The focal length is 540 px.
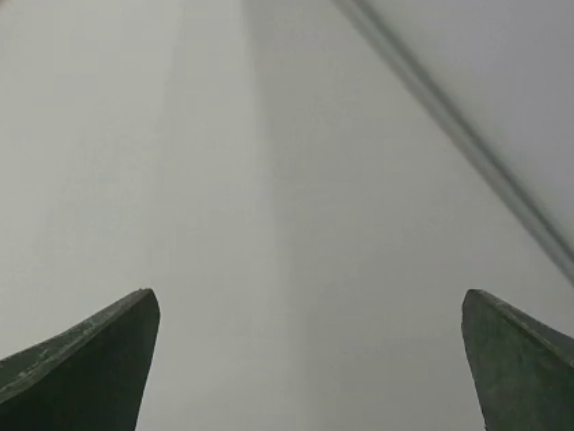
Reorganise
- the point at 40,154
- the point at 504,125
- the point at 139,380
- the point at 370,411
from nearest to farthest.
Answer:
1. the point at 139,380
2. the point at 504,125
3. the point at 40,154
4. the point at 370,411

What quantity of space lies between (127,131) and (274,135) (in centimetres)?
17.4

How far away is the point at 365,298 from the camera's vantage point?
2.251 feet

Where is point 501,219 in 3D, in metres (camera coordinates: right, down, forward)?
(0.286, 0.006, 0.700)

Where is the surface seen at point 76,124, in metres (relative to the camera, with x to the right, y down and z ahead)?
(-0.243, -0.105, 0.638)

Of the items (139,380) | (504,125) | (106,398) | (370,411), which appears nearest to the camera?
(106,398)

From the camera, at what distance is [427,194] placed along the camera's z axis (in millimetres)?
689

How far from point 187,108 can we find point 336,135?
0.602 ft

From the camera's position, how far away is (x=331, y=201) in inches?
26.61

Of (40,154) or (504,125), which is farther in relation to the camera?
(40,154)

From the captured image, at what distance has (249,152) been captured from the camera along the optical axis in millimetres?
662

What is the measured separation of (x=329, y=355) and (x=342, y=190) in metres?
0.212

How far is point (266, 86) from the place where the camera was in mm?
661

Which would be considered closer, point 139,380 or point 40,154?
point 139,380

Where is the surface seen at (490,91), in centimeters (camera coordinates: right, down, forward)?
(22.0, -13.3, 57.0)

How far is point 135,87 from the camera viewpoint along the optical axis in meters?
0.644

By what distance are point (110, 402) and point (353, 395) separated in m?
0.615

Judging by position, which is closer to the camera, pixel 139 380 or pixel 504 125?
pixel 139 380

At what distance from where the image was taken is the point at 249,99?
0.660 meters

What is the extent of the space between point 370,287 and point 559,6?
395 millimetres

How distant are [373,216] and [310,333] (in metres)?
0.169

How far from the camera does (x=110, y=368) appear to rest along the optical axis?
0.118 m

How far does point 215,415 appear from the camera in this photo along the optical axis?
0.674m
